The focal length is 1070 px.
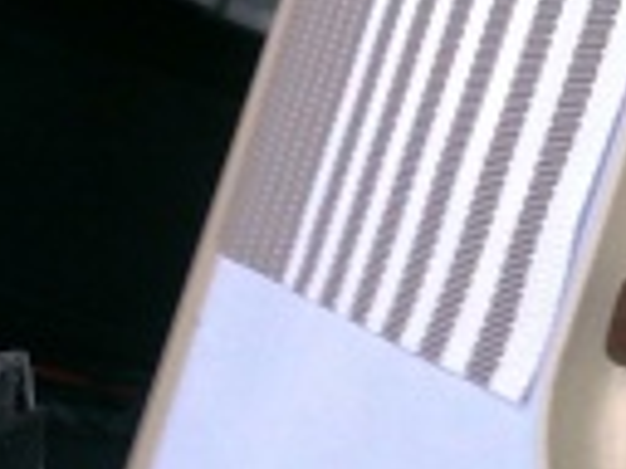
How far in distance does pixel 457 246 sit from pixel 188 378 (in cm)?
17.8

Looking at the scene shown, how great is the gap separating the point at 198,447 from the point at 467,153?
6.52 inches

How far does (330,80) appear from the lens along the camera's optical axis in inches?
14.45

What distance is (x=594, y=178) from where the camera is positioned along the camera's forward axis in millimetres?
217

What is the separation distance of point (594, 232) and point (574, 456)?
4.1 centimetres

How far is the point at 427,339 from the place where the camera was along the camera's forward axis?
0.26 meters

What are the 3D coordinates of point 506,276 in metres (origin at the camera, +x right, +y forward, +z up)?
(0.044, 0.237, -0.009)

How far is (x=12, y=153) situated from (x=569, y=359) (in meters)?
1.26

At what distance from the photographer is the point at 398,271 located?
0.930ft

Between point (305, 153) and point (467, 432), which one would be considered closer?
point (467, 432)

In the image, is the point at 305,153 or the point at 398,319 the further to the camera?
the point at 305,153

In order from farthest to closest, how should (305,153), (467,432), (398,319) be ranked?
(305,153) → (398,319) → (467,432)

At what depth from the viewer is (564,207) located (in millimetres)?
224

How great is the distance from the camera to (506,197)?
0.25 metres

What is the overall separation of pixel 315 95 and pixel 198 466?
0.443 ft

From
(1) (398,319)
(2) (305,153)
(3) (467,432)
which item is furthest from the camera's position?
(2) (305,153)

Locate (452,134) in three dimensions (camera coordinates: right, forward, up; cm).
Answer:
(3.7, 27.8, 2.6)

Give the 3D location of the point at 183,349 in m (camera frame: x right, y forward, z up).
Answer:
(-0.049, 0.424, -0.045)

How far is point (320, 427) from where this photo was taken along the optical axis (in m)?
0.30

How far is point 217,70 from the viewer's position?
1.51m

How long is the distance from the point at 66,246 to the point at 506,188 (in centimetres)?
120.8

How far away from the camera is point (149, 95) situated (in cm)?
142.9
